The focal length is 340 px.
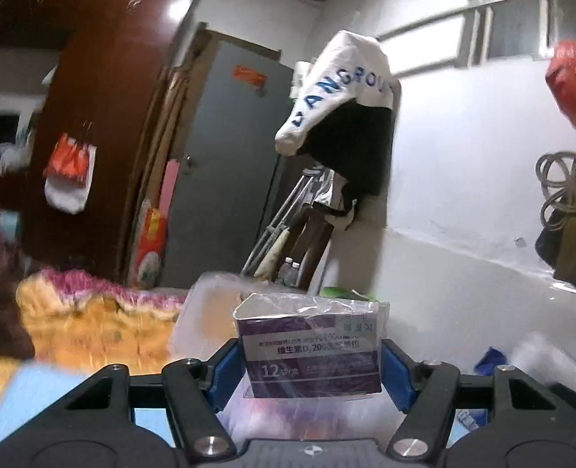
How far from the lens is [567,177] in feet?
1.490

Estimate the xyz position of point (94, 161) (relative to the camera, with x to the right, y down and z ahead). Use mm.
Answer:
(-1268, -505, 1909)

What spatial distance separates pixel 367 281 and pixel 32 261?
54.14 inches

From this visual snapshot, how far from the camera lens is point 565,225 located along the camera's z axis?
0.445 metres

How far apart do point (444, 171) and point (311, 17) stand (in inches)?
97.90

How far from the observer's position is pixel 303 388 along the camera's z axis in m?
0.126

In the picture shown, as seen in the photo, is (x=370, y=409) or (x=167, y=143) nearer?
(x=370, y=409)

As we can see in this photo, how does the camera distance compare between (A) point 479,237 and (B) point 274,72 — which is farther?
(B) point 274,72

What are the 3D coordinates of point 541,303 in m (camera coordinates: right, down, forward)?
(0.610, 0.152, 0.630)

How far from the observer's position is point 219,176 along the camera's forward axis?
2.567 meters

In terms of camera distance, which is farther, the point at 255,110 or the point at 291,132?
the point at 255,110

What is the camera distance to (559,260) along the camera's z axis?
1.488 ft

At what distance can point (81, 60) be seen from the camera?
172.8cm

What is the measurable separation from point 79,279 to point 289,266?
0.982 meters

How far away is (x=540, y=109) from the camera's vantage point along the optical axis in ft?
2.340

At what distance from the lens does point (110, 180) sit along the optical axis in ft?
6.500

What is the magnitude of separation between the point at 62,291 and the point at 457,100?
1.508 metres

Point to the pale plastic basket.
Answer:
(208, 310)
